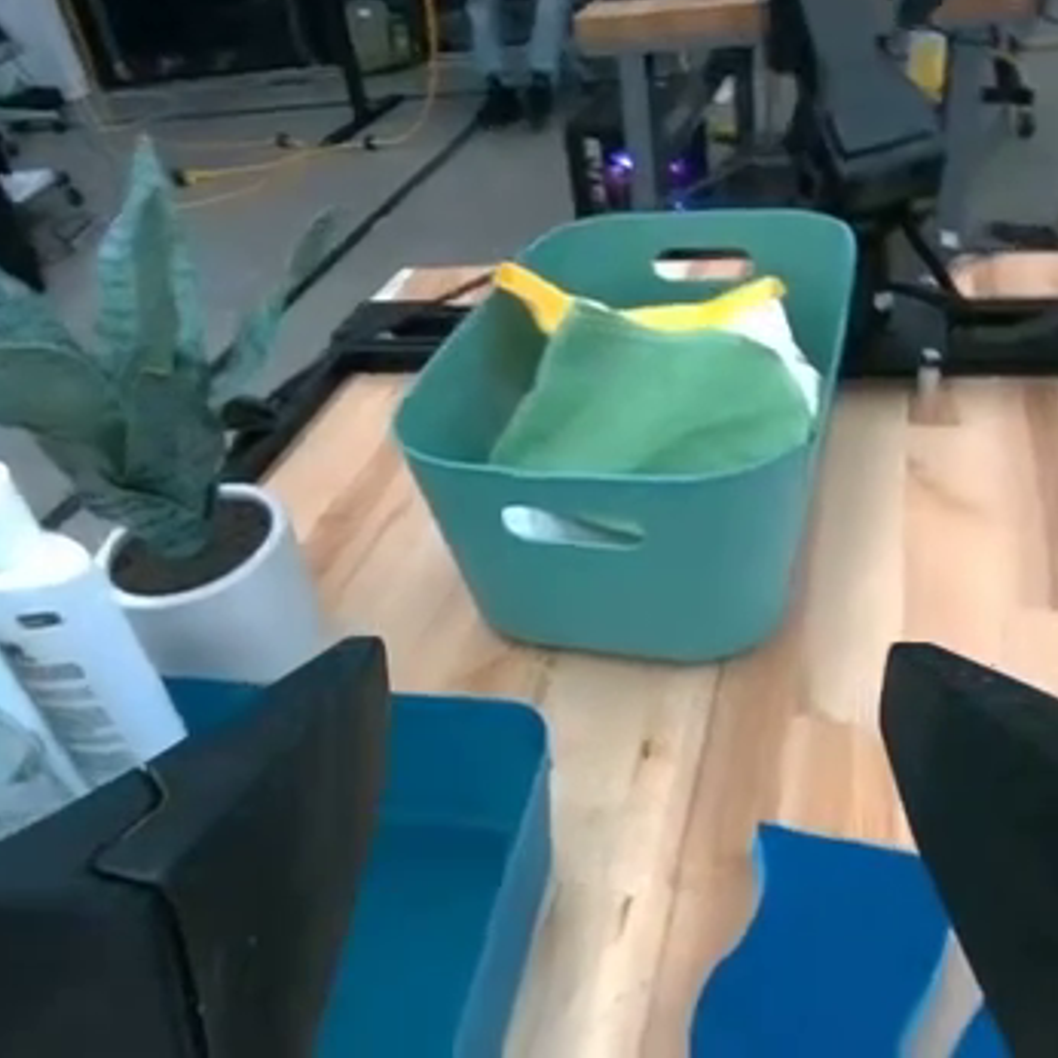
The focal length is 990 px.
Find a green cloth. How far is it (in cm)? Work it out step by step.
Position in the image: (649, 402)
Endpoints: (536, 382), (802, 439)
Apparent size = √((802 − 536)² + (439 − 382)²) = 272 px
True size ≈ 12.6 cm
Distance from the camera = focal length × true size ÷ apparent size = 990 × 12.6 ÷ 272 = 45.9 cm
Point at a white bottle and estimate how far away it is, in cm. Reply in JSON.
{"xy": [22, 570], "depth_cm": 33.5}
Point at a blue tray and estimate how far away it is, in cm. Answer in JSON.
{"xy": [460, 857], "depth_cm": 39.7}
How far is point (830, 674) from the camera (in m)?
0.447
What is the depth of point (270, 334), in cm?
41.8
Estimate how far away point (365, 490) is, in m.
0.629
